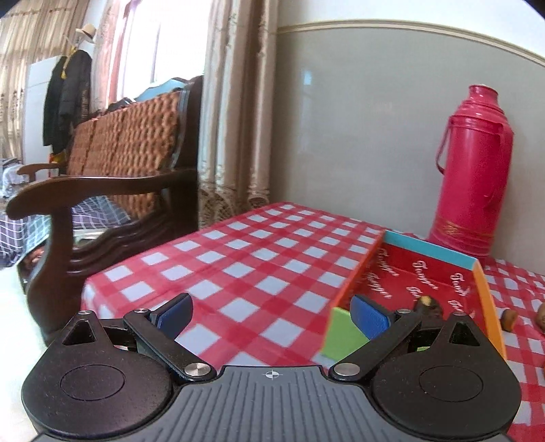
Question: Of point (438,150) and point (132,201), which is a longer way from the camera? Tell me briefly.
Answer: Seen from the camera, of point (438,150) and point (132,201) the further one is point (132,201).

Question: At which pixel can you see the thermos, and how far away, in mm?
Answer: (472,170), 336 mm

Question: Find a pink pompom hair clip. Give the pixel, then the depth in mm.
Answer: This photo doesn't show any pink pompom hair clip.

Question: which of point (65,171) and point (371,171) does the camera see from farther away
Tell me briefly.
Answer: As for point (65,171) and point (371,171), the farther away is point (65,171).

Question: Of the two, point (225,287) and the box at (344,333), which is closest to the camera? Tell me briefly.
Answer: Of point (225,287) and the box at (344,333), the shallower in depth is the box at (344,333).

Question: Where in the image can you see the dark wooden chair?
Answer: (102,190)

